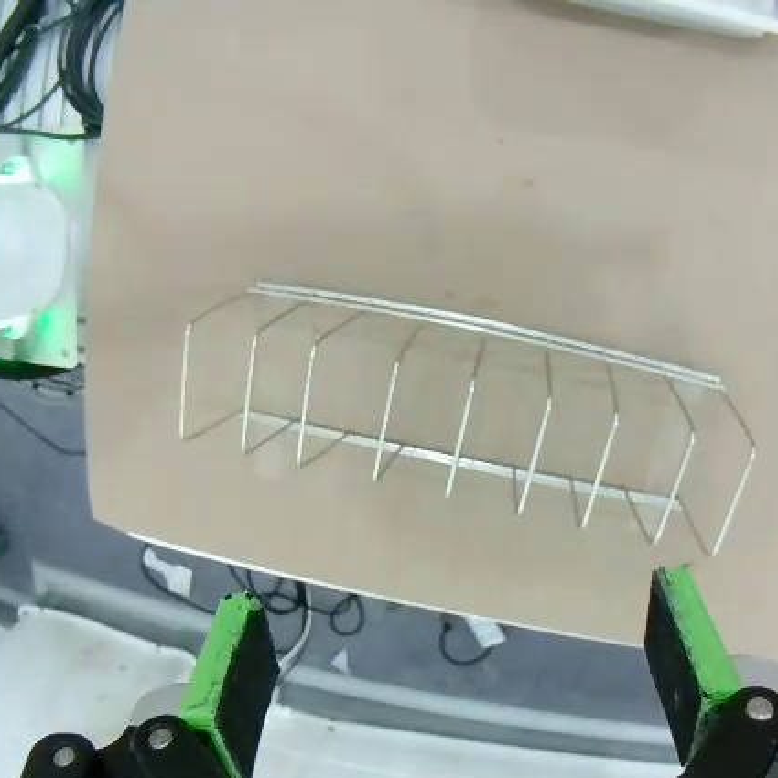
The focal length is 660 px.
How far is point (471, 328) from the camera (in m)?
0.402
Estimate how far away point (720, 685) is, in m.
0.098
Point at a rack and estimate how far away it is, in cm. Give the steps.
Pixel: (553, 370)
Endpoints: (447, 497), (486, 319)
Apparent size = sqrt((486 - 447)**2 + (497 - 319)**2) = 182 px
Actual size ~ 11.8 cm
Depth = focal length * actual size / apparent size = 660 * 11.8 / 182 = 42.8 cm
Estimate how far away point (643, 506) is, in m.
0.426
